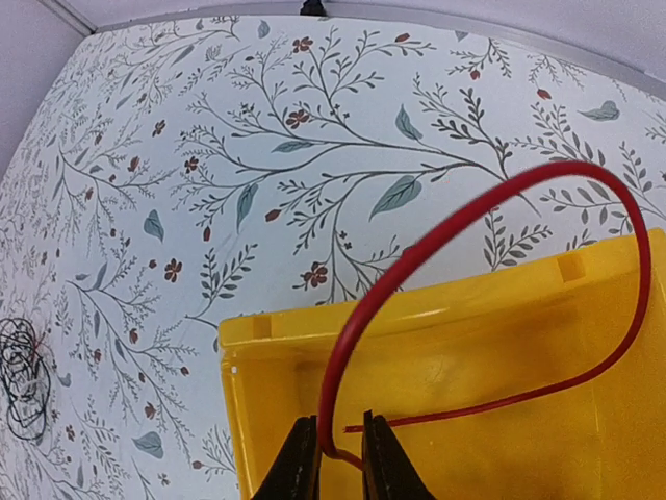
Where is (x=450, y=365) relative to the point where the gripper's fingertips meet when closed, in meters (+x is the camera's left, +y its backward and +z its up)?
(-0.051, -0.056, 0.000)

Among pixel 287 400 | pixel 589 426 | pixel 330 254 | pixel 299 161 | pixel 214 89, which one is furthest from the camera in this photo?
pixel 214 89

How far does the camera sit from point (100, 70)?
394 mm

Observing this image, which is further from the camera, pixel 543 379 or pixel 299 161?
pixel 299 161

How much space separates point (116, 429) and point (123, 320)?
0.087m

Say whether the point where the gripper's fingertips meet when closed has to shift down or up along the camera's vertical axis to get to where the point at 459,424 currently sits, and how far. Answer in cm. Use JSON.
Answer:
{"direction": "down", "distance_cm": 2.7}

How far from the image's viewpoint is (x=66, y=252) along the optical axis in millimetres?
292

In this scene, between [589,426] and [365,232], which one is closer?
[589,426]

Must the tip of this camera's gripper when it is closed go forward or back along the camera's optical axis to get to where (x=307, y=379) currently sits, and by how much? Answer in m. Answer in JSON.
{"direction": "forward", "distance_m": 0.078}

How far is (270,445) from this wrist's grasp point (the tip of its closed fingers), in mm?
70

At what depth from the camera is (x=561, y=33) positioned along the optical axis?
182 millimetres

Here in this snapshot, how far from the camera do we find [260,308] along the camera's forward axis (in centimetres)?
19.4

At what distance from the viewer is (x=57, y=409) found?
0.801 feet

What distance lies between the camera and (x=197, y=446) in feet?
0.606

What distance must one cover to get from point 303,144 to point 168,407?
19.2cm

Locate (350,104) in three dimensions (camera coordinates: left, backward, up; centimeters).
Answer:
(-1.0, -21.1, 9.0)

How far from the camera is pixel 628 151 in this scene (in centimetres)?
14.3

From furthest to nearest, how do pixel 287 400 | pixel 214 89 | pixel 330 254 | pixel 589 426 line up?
1. pixel 214 89
2. pixel 330 254
3. pixel 287 400
4. pixel 589 426

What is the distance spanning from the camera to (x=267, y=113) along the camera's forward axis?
234 mm

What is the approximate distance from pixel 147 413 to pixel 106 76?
0.425 meters

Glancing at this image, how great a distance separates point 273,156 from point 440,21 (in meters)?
0.161

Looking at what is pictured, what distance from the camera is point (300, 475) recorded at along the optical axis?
0.064m

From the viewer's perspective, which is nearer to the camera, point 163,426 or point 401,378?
point 401,378

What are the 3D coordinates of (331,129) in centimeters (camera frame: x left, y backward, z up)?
(0.2, -21.1, 7.3)

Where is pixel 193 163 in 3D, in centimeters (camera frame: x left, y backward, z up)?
(10.6, -24.8, 6.4)

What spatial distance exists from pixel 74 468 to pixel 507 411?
0.350 meters

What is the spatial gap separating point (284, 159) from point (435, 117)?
95mm
